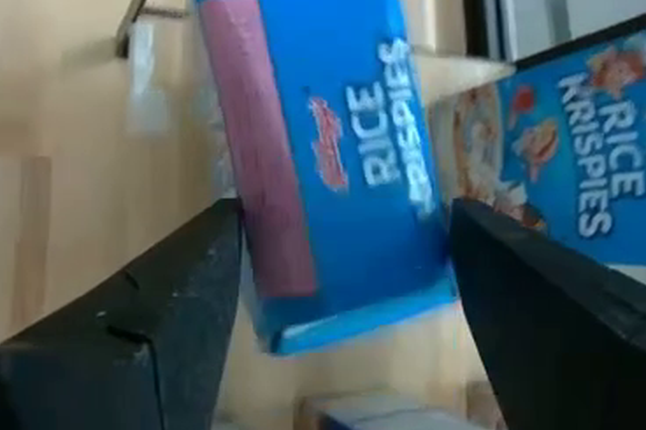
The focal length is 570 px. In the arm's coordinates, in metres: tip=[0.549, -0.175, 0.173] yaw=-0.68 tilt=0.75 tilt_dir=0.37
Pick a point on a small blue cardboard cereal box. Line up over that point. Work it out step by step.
Small blue cardboard cereal box: pixel (318, 171)
Where the gripper would land: (360, 229)
Gap right in the image ≈ -0.011 m
Gap up in the image ≈ 0.009 m
Image right, in the arm's axes = (cos(yaw), sin(yaw)) = (cos(-0.68), sin(-0.68)) = (0.778, -0.629)
Image up, in the arm's axes = (-sin(yaw), cos(yaw)) = (0.629, 0.778)
Move = gap right × image right + gap up × image up = -0.011 × (0.778, -0.629) + 0.009 × (0.629, 0.778) = (-0.003, 0.014) m
Target = tip + move = (0.549, -0.175) + (-0.003, 0.014) = (0.546, -0.161) m
Distance to move = √((-0.003)² + 0.014²) = 0.014 m
Lined up before moving (within 0.02 m)? 0.014 < 0.02, so yes
